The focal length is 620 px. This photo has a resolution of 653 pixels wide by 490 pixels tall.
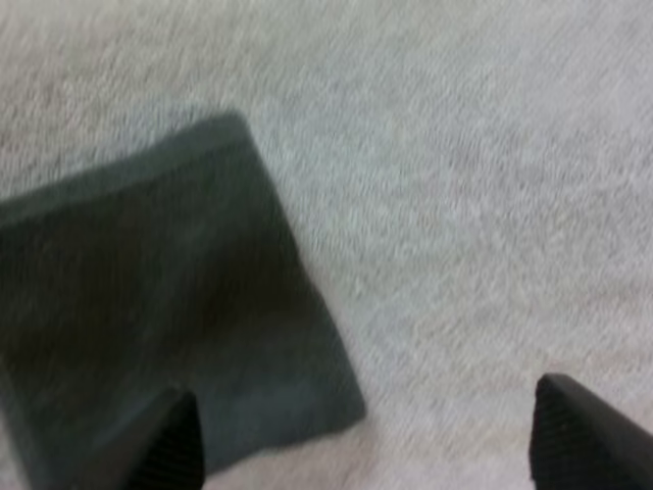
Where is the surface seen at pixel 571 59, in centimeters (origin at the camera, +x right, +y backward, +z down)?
(11.0, -29.8, -9.3)

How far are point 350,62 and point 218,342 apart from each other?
0.468 feet

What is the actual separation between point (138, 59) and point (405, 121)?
0.415 ft

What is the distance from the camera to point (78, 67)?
286 millimetres

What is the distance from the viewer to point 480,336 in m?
0.296

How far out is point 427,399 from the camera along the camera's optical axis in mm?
295

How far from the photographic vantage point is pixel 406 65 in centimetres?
29.4

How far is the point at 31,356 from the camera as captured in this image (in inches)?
10.53

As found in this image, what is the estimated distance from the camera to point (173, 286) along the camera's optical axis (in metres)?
0.271

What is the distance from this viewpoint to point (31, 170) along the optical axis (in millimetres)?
285

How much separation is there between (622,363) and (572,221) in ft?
0.237

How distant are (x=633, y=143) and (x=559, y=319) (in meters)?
0.091

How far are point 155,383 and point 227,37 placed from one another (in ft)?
0.527

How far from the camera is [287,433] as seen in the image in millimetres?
281

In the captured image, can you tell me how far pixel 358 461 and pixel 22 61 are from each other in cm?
24.1

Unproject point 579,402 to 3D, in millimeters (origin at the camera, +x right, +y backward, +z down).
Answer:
(33, -86, 20)

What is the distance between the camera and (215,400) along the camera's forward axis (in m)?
0.275

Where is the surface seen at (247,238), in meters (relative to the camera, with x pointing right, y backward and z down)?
(-0.041, -0.273, -0.008)
